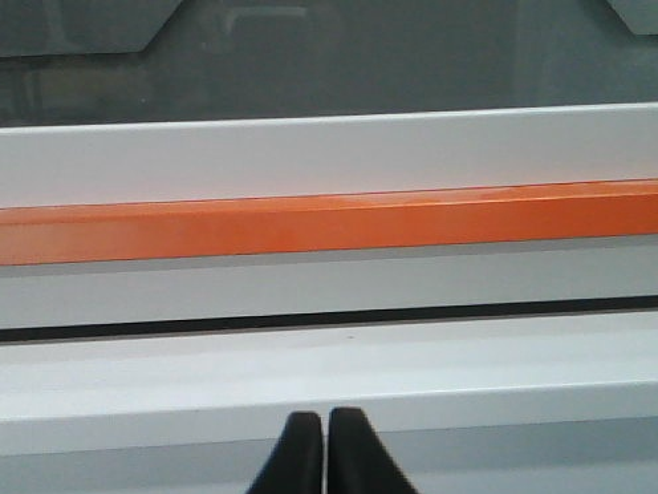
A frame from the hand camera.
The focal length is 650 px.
The camera sees the orange handle bar at a depth of 11.9 inches.
Centering the tool tip on the orange handle bar calls for a sideways translation of 0.5 inches right.
